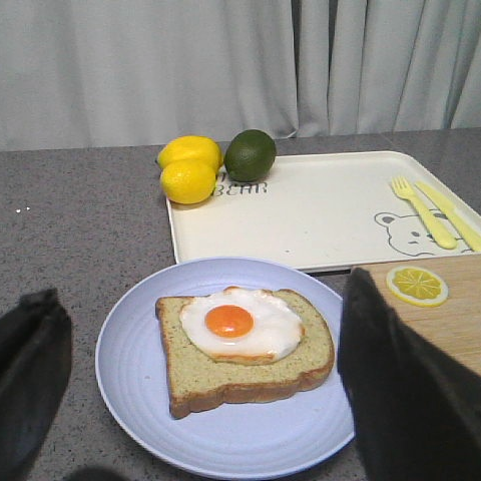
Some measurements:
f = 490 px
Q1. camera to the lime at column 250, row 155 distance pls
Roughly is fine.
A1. The depth is 65cm.

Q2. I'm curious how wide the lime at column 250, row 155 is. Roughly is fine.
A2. I'd estimate 7cm.

